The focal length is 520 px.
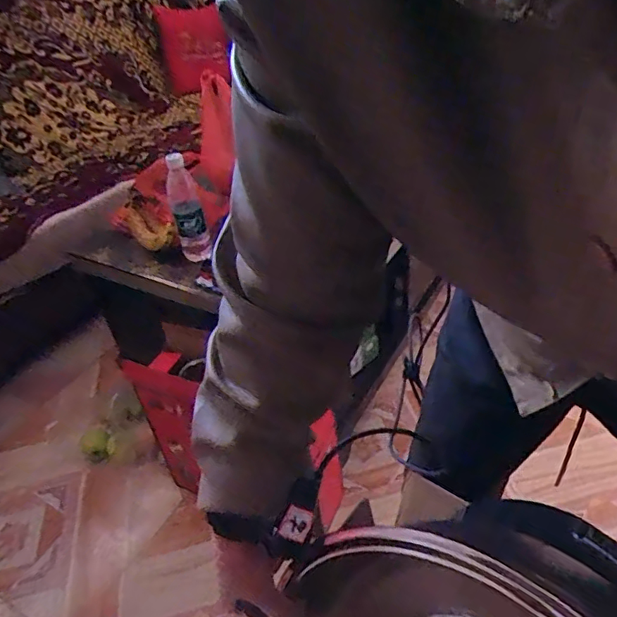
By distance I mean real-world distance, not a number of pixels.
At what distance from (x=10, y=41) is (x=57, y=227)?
0.655 meters

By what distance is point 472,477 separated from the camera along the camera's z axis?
63.3cm

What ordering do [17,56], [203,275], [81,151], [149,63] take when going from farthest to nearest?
1. [149,63]
2. [81,151]
3. [17,56]
4. [203,275]

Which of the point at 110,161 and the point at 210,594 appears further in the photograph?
the point at 110,161

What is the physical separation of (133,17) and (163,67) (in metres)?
0.197

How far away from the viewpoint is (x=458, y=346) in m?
0.598

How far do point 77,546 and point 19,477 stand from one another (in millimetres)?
313

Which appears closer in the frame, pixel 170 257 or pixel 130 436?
pixel 170 257

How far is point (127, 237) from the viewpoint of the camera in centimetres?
121.8

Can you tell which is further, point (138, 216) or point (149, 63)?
point (149, 63)

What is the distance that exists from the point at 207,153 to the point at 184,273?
10.72 inches

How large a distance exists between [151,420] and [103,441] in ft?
1.030

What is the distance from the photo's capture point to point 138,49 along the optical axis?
202.5 cm

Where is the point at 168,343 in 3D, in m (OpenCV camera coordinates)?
(-0.311, 0.077, 1.164)

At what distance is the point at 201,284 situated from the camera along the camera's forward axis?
3.425ft

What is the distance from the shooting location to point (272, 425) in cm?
37.4

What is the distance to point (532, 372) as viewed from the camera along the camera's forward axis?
19.22 inches

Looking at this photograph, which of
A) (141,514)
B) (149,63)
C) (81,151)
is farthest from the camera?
(149,63)

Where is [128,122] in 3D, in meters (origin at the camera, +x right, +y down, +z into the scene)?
(-0.678, -0.699, 1.974)

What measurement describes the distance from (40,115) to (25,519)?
1226mm

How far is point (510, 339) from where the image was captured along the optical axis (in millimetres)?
469

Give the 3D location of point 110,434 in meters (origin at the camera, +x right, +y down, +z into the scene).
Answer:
(-0.489, 0.312, 1.292)

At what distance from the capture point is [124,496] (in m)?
1.257
